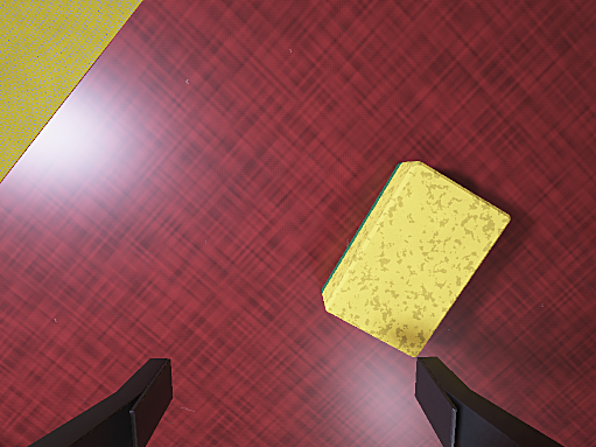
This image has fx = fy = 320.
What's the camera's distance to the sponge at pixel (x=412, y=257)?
Approximately 19.3cm.
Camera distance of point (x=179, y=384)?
Approximately 24.1cm.
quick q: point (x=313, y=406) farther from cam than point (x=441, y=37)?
Yes.
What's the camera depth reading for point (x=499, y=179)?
Approximately 21.7cm.
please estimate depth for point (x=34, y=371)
Approximately 23.8cm.
